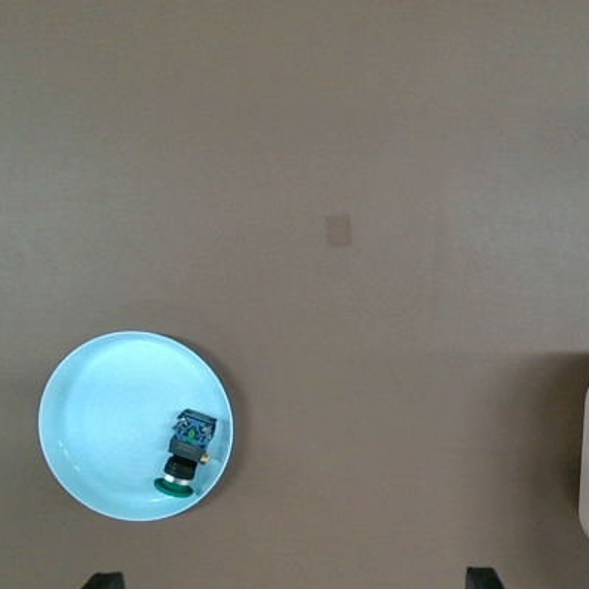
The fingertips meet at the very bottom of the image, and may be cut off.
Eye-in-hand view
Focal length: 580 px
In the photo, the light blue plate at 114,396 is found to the left of the gripper.
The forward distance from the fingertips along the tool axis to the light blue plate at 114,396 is 39.5 centimeters.
